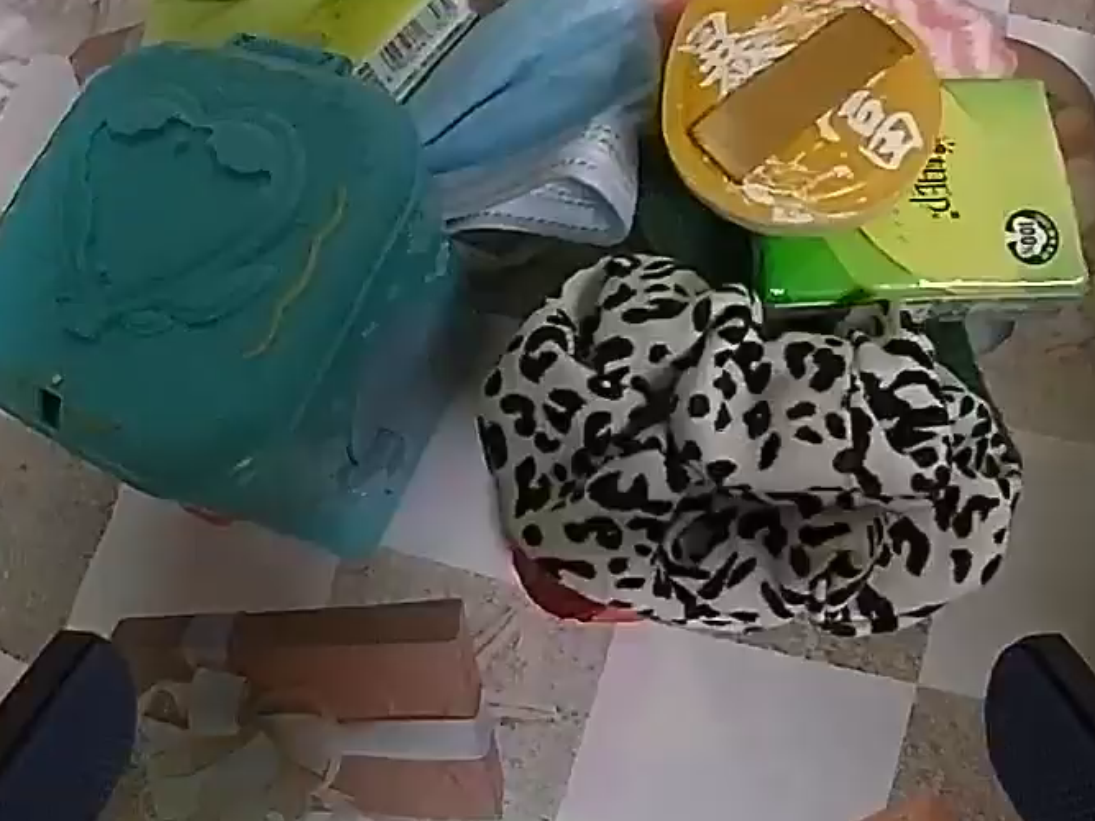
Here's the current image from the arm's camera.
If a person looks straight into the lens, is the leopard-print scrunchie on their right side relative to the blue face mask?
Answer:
no
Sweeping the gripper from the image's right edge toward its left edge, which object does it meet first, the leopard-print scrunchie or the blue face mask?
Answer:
the leopard-print scrunchie
